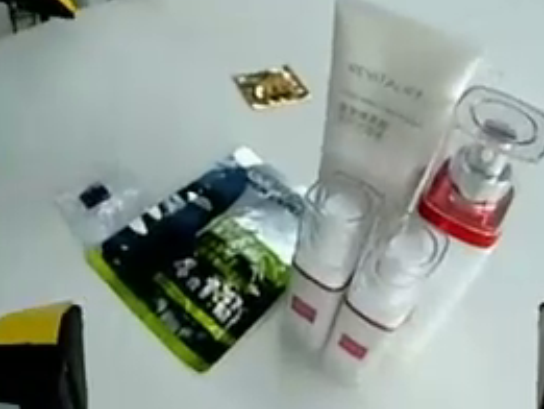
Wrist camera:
<question>Give the depth of the dark green sachet near (182,259) relative to the camera.</question>
<answer>Looks like 11.5 inches.</answer>
<question>I'm checking: the red collar near (467,201) further than 3 inches from the camera? Answer yes or no.</question>
<answer>yes</answer>
<question>What depth does the camera see the spot at (90,170) at?</question>
<answer>13.5 inches.</answer>
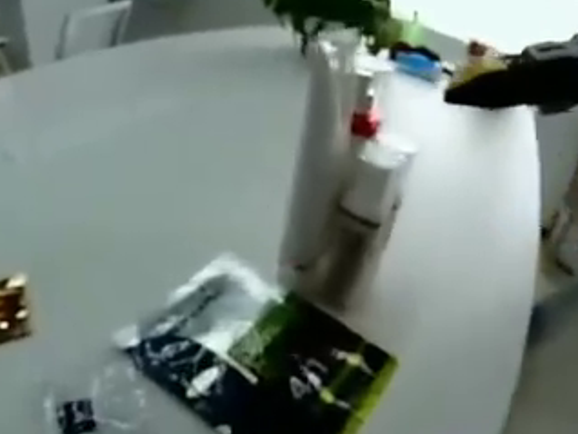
<question>Give the depth of the spot at (413,389) relative to the camera.</question>
<answer>Looks like 9.3 inches.</answer>
<question>I'm checking: the dark packet near (268,367) further than 4.1 inches from the camera? Answer yes or no.</question>
<answer>yes</answer>
<question>What depth does the camera see the spot at (155,298) at?</question>
<answer>10.3 inches.</answer>
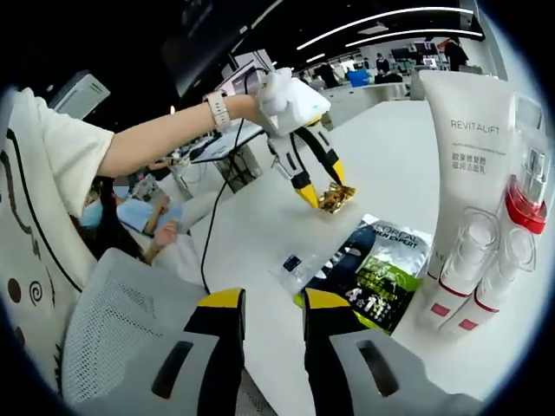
<question>Give the depth of the spot at (214,155) relative to the camera.</question>
<answer>Looks like 21.0 inches.</answer>
<question>I'm checking: the spot at (257,115) further than 17 inches from the camera? Answer yes or no.</question>
<answer>no</answer>
<question>What depth does the camera see the spot at (258,181) at?</question>
<answer>21.1 inches.</answer>
